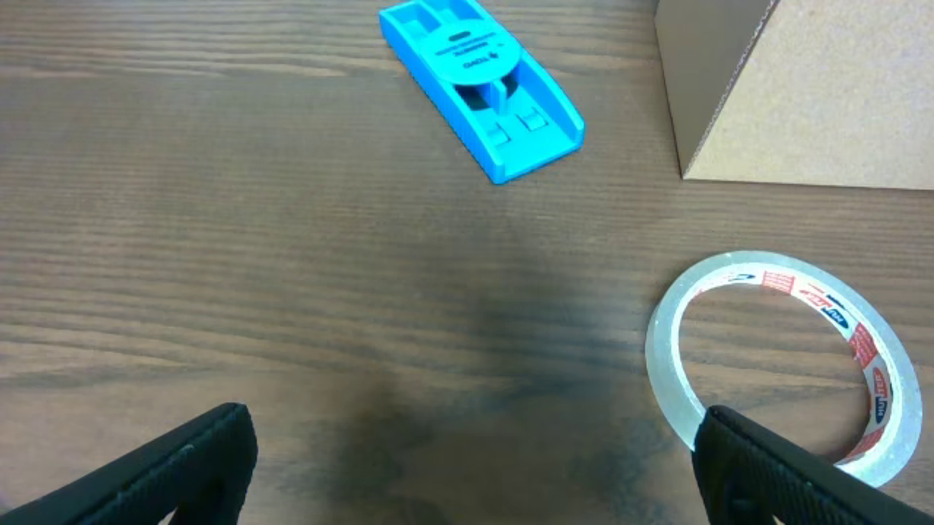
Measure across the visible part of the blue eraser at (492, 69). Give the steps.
True size ~ 5.3 cm
Opposite edges: (440, 110), (521, 48)
Apparent size = sqrt((521 - 440)**2 + (110 - 48)**2) = 102 px
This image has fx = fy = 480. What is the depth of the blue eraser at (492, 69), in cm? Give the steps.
Distance from the camera = focal length * true size / apparent size = 480 * 5.3 / 102 = 24.9 cm
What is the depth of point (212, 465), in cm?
8.4
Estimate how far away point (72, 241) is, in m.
0.227
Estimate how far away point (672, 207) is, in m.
0.223
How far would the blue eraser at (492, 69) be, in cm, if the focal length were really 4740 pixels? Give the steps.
Distance from the camera = focal length * true size / apparent size = 4740 * 5.3 / 102 = 246.3 cm
